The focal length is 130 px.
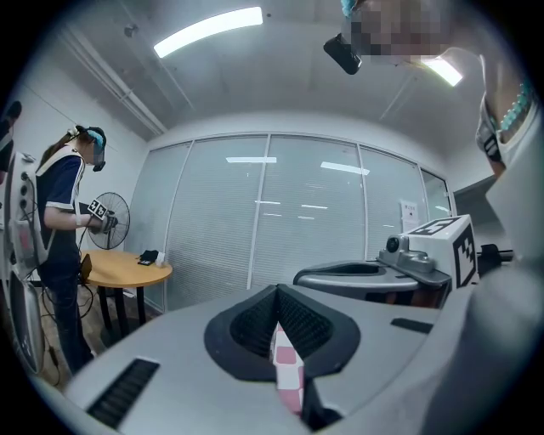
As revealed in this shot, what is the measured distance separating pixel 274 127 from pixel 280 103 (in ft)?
1.82

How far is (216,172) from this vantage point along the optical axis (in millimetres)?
1341

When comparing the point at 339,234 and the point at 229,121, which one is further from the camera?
the point at 229,121

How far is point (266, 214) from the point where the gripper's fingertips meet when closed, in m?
1.11

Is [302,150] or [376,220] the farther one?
[302,150]

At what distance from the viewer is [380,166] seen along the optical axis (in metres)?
1.21

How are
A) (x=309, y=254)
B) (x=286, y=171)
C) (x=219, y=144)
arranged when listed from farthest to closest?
(x=219, y=144) → (x=286, y=171) → (x=309, y=254)

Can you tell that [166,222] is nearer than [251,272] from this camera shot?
No

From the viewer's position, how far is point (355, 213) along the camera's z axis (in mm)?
1142

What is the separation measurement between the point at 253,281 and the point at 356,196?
130.7 centimetres

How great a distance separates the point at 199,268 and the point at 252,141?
1.53 m

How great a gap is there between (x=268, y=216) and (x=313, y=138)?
1068 millimetres

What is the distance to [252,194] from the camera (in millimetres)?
1256

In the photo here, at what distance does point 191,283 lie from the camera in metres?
1.15

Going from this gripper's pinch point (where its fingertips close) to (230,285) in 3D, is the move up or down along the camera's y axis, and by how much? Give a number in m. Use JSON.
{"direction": "down", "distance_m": 0.578}

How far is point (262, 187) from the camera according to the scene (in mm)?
1258

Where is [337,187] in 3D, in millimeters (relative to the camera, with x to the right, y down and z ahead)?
(638, -330, 1203)

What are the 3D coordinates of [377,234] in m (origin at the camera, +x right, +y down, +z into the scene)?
(1.051, 0.152, 1.090)

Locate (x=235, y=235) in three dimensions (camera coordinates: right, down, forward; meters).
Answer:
(-0.364, 0.153, 1.197)

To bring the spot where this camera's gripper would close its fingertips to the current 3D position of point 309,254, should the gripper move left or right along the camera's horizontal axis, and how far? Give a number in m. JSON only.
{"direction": "right", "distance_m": 0.315}

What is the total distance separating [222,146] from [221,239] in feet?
3.70

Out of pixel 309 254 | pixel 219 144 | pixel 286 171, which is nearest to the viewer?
pixel 309 254

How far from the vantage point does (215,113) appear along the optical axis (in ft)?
5.05

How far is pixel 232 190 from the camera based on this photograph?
50.46 inches

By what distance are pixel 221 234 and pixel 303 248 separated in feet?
2.63

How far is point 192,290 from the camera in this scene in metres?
1.13

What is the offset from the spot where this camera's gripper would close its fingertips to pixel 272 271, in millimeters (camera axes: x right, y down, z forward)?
(-21, 413, 1001)
